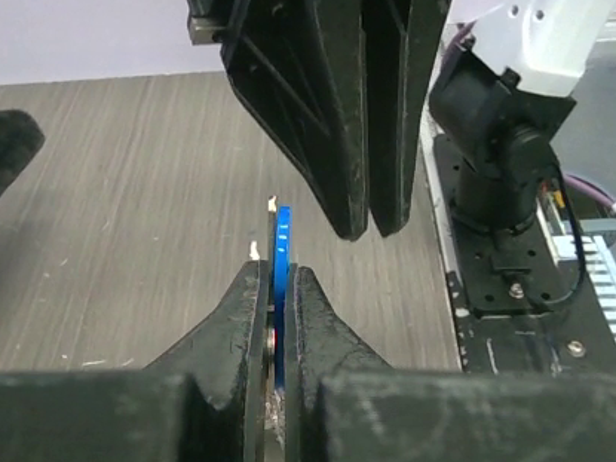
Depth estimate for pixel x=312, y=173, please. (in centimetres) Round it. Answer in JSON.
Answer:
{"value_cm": 21}
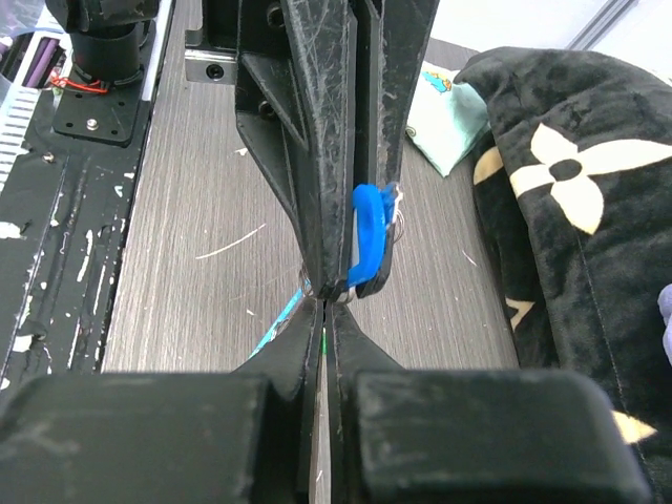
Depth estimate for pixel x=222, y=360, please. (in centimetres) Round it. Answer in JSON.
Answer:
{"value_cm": 35}
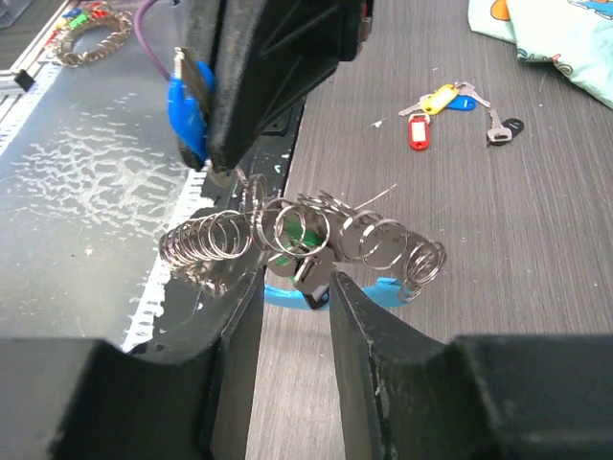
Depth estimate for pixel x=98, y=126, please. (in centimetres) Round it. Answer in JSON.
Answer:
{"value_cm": 57}
